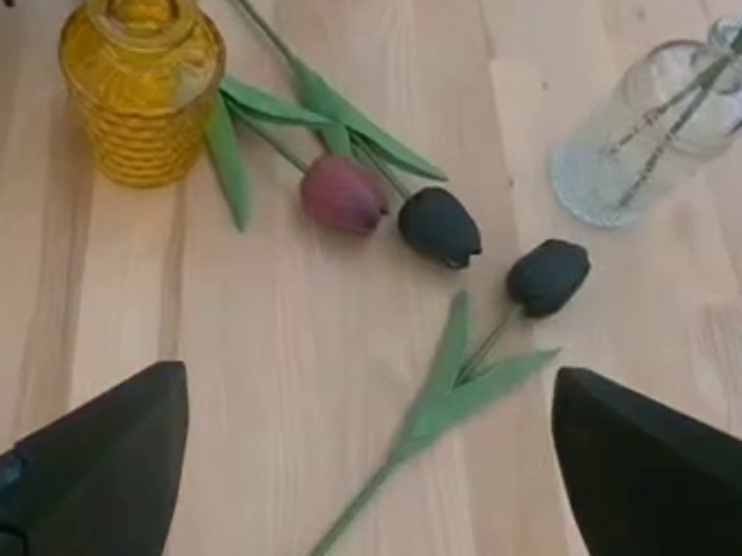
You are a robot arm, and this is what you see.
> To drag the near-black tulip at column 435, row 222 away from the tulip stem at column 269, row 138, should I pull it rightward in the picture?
yes
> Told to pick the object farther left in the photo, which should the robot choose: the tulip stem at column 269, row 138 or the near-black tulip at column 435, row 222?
the tulip stem
